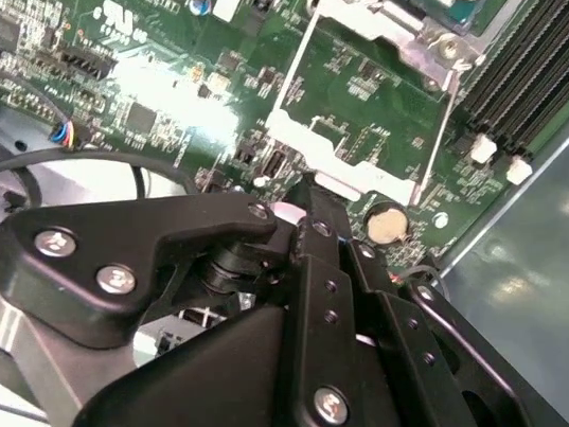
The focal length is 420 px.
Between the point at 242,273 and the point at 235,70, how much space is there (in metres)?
0.097

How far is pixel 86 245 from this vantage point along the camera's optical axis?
0.235 ft

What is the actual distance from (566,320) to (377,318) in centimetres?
17.2

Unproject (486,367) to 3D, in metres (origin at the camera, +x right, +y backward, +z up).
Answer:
(0.048, -0.098, -0.036)

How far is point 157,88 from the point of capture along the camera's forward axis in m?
0.176

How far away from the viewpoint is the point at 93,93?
17.7 cm

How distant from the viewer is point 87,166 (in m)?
0.208

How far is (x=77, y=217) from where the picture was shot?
0.250 ft

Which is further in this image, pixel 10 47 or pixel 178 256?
pixel 10 47

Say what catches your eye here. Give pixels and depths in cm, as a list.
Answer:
- dull-silver cpu cover (390,18): 15.7 cm

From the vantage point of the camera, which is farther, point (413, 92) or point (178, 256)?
point (413, 92)

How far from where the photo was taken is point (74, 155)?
17.9 cm

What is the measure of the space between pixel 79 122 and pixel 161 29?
0.182 feet

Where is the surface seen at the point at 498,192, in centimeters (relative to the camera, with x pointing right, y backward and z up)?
(10.3, -20.1, 1.0)

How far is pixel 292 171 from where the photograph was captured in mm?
195

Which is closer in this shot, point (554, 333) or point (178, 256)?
point (178, 256)

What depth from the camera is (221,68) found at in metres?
0.172
